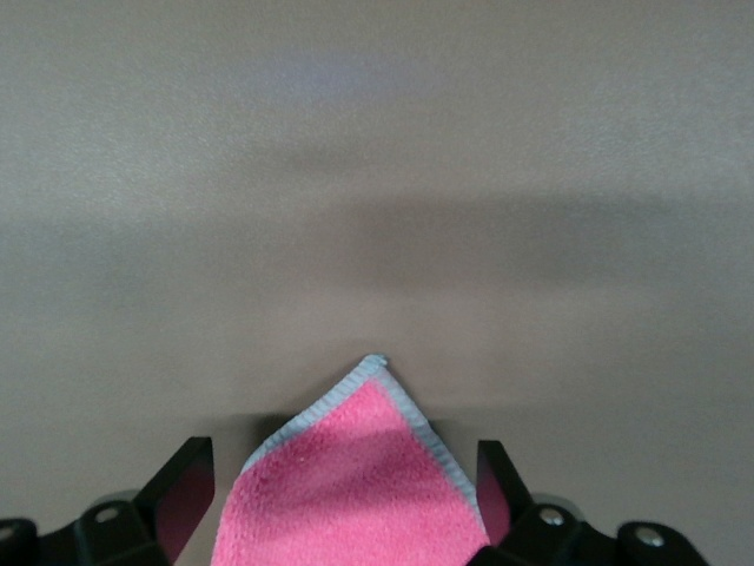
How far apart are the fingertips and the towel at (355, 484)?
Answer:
~1.2 centimeters
